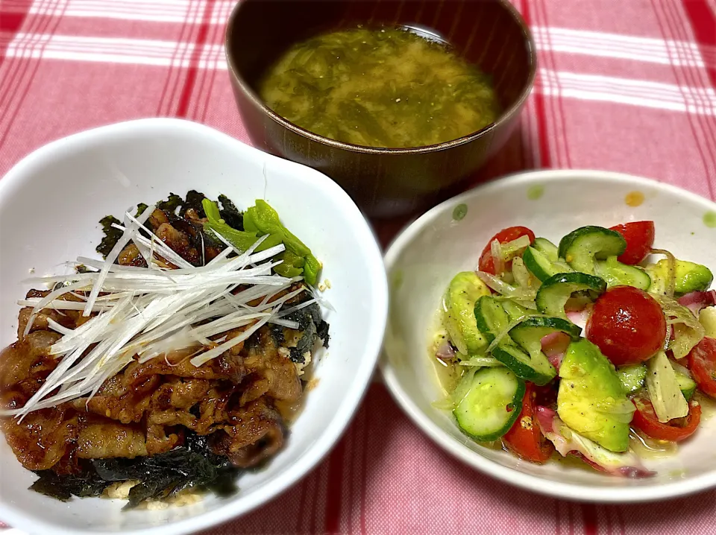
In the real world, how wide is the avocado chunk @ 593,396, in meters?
0.023 m
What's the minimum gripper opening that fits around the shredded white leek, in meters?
0.048 m
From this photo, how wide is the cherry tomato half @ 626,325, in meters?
0.025 m
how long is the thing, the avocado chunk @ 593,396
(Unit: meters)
0.039 m
